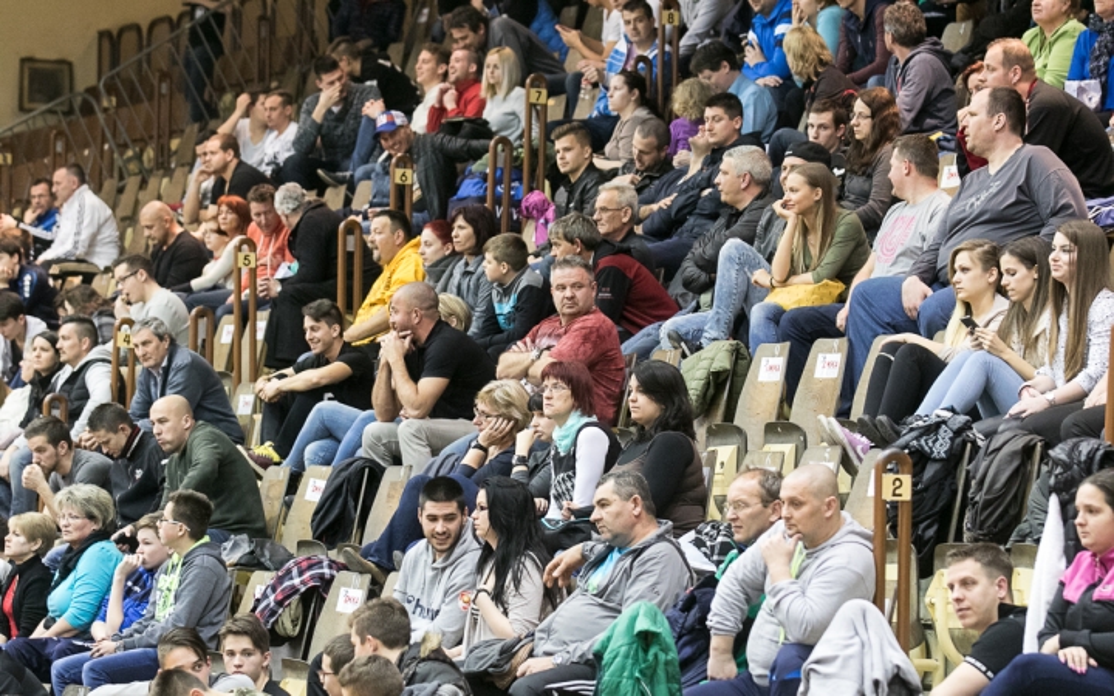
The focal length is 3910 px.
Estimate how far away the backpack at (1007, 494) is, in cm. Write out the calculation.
Endpoints: (1013, 428), (985, 542)
Real size ≈ 33.6 cm
Size in the image = √((1013 − 985)² + (542 − 428)²) = 117 px
Depth = focal length × real size ÷ size in the image = 3910 × 33.6 ÷ 117 = 1122.9 cm
